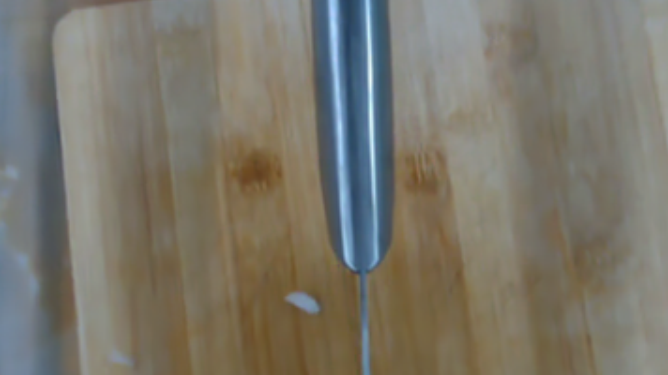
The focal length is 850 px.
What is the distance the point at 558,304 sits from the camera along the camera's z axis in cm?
29.9

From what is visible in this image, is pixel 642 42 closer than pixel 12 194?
Yes

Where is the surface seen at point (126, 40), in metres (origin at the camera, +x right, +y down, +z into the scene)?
(-0.077, -0.055, 0.324)

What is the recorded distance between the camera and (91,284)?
309 mm

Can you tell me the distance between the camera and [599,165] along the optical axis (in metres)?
0.307

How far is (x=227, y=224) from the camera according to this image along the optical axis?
310 millimetres

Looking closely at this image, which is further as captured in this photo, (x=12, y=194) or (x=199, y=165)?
(x=12, y=194)

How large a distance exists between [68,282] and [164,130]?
70 mm

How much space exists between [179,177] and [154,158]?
1.2 cm

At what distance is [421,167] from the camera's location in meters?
0.310

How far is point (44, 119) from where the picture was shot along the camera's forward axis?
338 millimetres

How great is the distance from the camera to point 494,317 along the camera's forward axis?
300mm

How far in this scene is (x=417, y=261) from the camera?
0.997ft

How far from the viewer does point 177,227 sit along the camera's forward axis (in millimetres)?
311

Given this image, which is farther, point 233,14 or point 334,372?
point 233,14

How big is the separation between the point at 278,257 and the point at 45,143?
105mm

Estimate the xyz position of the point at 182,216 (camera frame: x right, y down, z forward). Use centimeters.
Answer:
(-5.5, 1.1, 31.1)

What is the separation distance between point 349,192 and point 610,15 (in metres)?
0.188

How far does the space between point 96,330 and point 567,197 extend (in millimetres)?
176

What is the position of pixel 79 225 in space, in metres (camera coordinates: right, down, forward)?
(-0.092, 0.014, 0.313)

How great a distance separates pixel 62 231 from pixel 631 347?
0.216 metres
